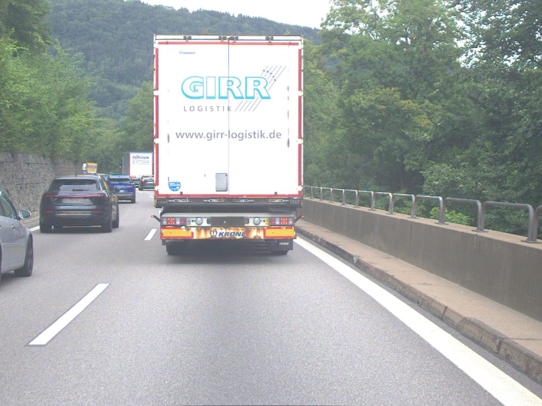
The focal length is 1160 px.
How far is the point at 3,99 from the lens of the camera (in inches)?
1372

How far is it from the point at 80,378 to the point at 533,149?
28055 mm

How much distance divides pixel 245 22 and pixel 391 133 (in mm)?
35696

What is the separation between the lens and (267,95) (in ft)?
62.8

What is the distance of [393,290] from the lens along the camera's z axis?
51.7 ft

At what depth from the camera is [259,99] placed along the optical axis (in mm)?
19151

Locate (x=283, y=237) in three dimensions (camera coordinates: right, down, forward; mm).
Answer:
(199, 567, 19426)

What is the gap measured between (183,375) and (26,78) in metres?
32.7

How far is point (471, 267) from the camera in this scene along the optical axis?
14928 mm

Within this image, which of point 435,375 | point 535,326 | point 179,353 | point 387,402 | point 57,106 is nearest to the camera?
point 387,402

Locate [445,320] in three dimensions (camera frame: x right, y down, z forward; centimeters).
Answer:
(186, 124, 1236)

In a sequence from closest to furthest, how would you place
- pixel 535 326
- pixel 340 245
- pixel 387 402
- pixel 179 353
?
pixel 387 402 < pixel 179 353 < pixel 535 326 < pixel 340 245

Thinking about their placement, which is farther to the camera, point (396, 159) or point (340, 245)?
point (396, 159)

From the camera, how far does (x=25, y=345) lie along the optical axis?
34.8ft

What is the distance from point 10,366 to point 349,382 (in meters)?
2.75

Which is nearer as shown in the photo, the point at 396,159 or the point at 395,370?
the point at 395,370

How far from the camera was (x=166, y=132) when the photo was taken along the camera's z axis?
62.7ft

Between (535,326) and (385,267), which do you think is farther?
(385,267)

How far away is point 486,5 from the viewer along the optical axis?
3637cm

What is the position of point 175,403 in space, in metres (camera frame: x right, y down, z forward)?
(-0.65, 1.35, 7.90)

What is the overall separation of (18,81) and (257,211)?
48.7 feet

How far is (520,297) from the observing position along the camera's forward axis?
12.4m

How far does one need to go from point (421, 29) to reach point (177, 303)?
4217cm
